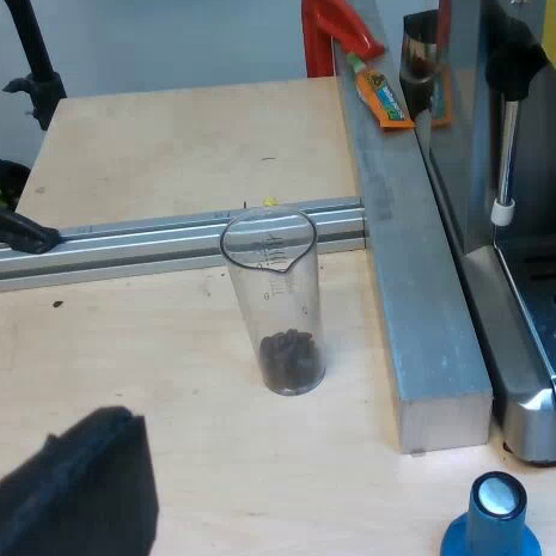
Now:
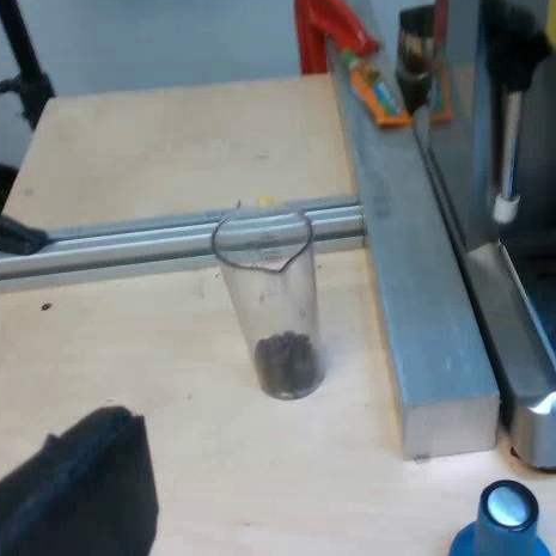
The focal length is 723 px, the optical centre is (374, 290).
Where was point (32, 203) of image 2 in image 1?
[44, 202]
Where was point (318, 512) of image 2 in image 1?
[318, 502]
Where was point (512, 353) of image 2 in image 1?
[506, 352]
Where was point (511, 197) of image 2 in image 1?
[506, 202]
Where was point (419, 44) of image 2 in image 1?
[422, 49]
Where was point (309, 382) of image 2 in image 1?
[311, 378]
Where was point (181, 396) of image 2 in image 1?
[187, 390]
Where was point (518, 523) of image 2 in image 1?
[507, 511]
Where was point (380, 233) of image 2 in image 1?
[382, 235]
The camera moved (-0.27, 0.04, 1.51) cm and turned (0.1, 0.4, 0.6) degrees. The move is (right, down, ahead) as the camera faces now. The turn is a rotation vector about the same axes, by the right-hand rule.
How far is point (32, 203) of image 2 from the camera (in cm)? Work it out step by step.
In image 1: (44, 202)
Lens distortion: small
With the camera's turn undone = (44, 202) rotated by (-0.1, -0.4, -0.6) degrees = (37, 206)
Disparity in x = 37 - 32 = 5 px, too small to triangulate
Depth ≈ 58.4 cm
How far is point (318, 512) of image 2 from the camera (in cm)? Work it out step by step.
In image 1: (318, 502)
Lens distortion: small
With the camera's turn undone = (318, 502) rotated by (-0.1, -0.4, -0.6) degrees = (315, 504)
Disparity in y = 504 - 512 = -8 px, too small to triangulate
Depth ≈ 38.0 cm
